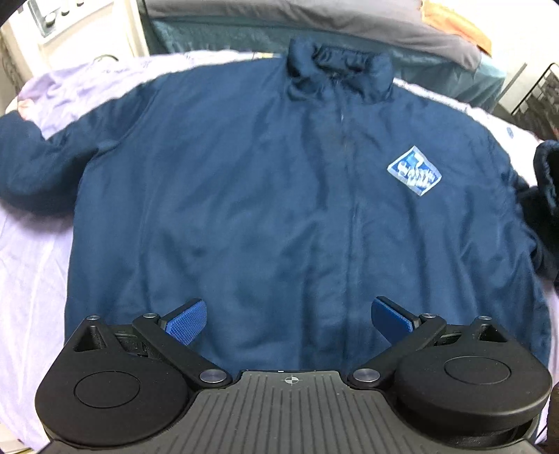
Q1. Is the large navy jacket at 279,195 less than 10 cm out from the lens?
a: Yes b: No
A1. b: No

Q2. please estimate depth for the teal skirt at 244,35
a: 71 cm b: 40 cm c: 23 cm
A2. a: 71 cm

Q3. How far is the spot at pixel 462,187 from where the picture was taken?
a: 26 cm b: 37 cm c: 78 cm d: 54 cm
A3. a: 26 cm

Q4. Compute the depth of the spot at pixel 292,319 in camera coordinates.
a: 41 cm b: 88 cm c: 19 cm
A4. c: 19 cm

Q5. Depth estimate for the spot at pixel 211,245, please.
a: 21 cm b: 10 cm c: 15 cm d: 7 cm
A5. a: 21 cm

